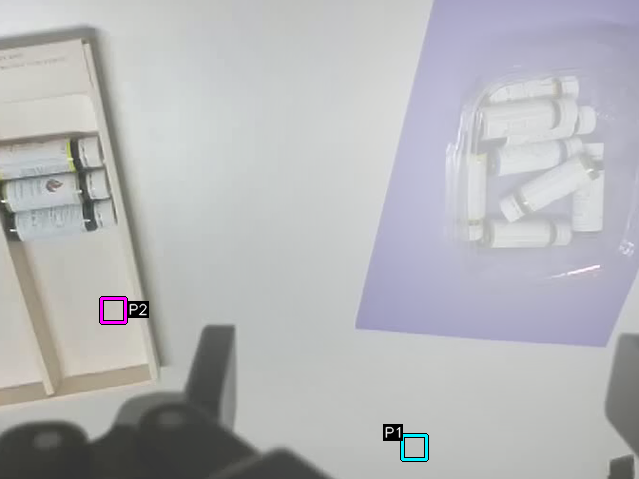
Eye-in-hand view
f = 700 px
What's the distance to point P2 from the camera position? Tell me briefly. Estimated at 58.1 cm.
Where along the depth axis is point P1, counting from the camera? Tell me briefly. I'd estimate 70.2 cm.
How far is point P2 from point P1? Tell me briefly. It's about 33.3 cm.
